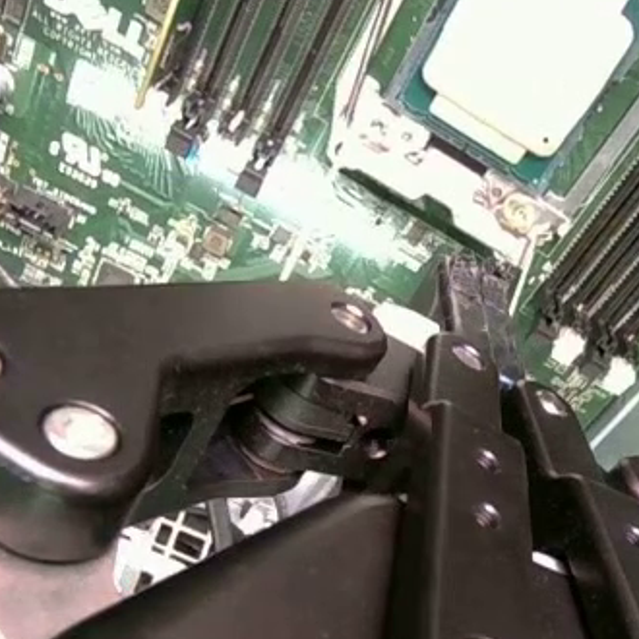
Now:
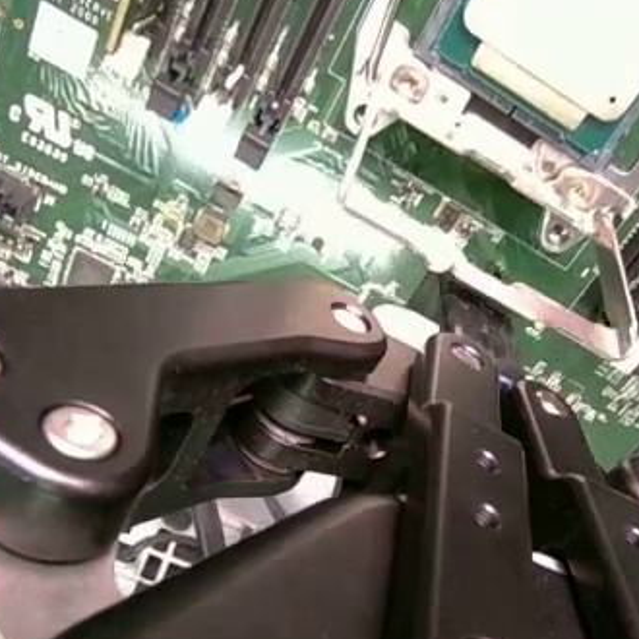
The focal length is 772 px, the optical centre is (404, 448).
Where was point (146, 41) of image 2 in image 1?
[165, 95]
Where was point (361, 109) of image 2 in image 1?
[340, 146]
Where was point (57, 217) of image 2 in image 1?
[87, 233]
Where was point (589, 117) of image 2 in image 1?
[528, 153]
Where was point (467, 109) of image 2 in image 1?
[428, 146]
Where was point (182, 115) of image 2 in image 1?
[193, 152]
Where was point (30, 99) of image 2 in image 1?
[66, 137]
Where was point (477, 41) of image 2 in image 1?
[434, 92]
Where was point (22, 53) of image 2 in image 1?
[61, 100]
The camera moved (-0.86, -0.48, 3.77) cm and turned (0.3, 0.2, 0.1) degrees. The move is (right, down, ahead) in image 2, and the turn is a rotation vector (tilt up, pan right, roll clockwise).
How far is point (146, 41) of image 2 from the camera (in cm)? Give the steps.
Match in image 1: (165, 95)
Lens distortion: small
Without the rotation = (165, 95) rotated by (-0.3, -0.2, -0.1) degrees = (162, 100)
Parallax in y = 100 - 41 = 59 px
Pixels from centre = 100 - 448 = -348 px
Depth = (focal length * move down - pixels from centre * move ahead) / parallax = (772 * (-0.48) - (-348) * 3.77) / 59 = (-370.56 - (-1311.96)) / 59 = 941.4 / 59 = 16.0 cm
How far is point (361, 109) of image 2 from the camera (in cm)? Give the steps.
Match in image 1: (340, 146)
Lens distortion: small
Without the rotation = (340, 146) rotated by (-0.3, -0.2, -0.1) degrees = (337, 151)
Parallax in y = 151 - 109 = 42 px
Pixels from centre = 151 - 448 = -297 px
Depth = (focal length * move down - pixels from centre * move ahead) / parallax = (772 * (-0.48) - (-297) * 3.77) / 42 = (-370.56 - (-1119.69)) / 42 = 749.13 / 42 = 17.8 cm
